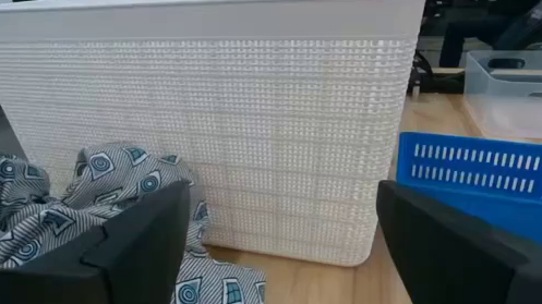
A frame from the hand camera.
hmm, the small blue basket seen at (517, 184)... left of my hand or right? right
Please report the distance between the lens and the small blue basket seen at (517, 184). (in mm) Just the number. 368
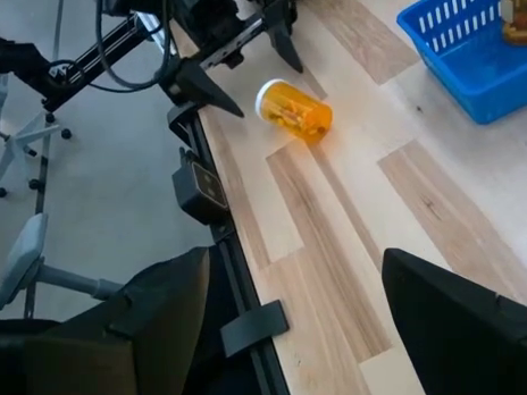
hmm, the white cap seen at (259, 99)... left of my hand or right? left
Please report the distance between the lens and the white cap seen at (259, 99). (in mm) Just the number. 366
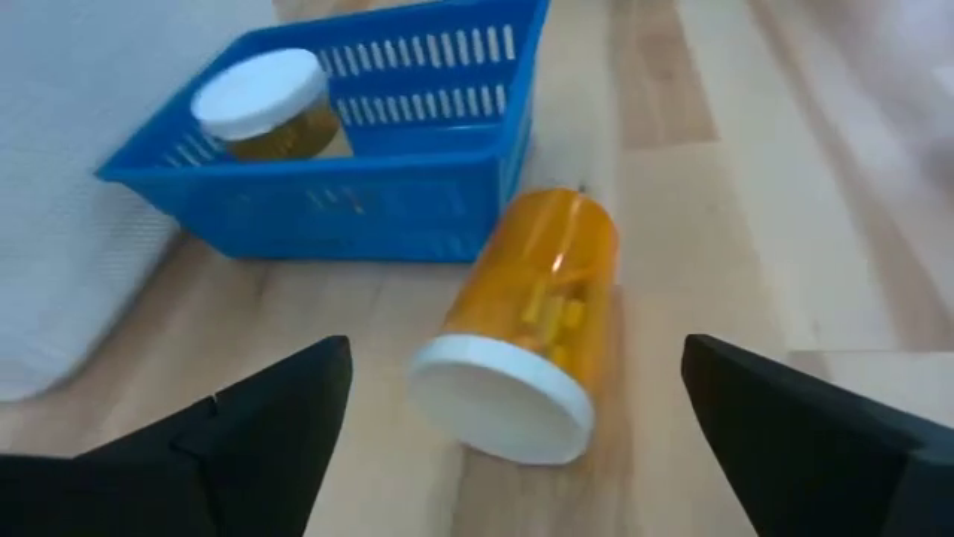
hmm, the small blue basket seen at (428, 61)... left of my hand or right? left
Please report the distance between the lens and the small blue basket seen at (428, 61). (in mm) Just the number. 226
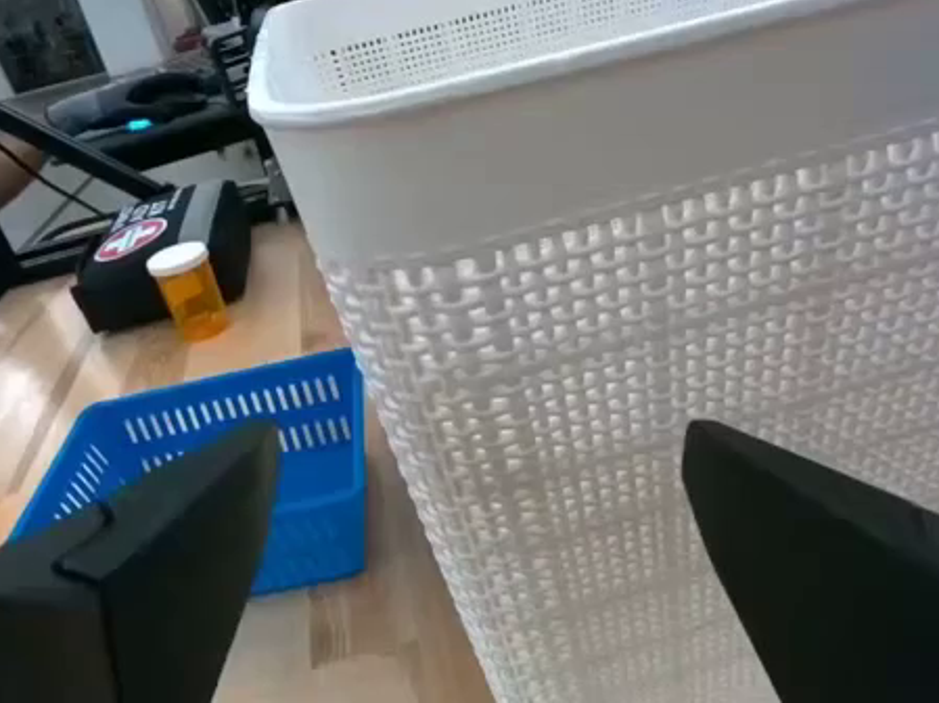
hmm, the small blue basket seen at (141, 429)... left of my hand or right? left
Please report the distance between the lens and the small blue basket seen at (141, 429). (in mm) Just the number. 363
